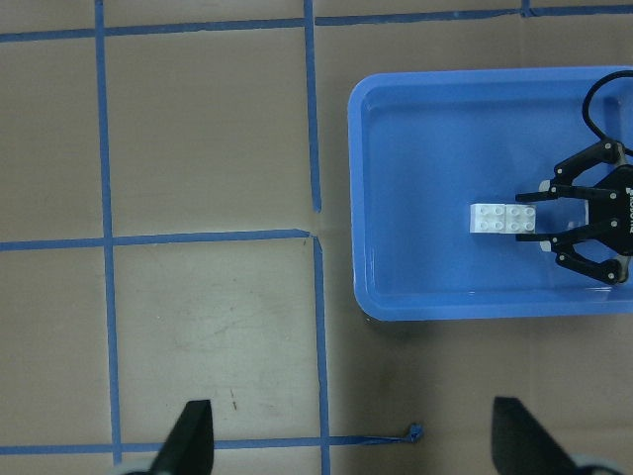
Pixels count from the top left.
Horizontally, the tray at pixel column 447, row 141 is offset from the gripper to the right.
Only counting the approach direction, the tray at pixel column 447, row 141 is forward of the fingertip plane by 37 cm.
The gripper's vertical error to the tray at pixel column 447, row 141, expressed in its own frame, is 13 cm up.
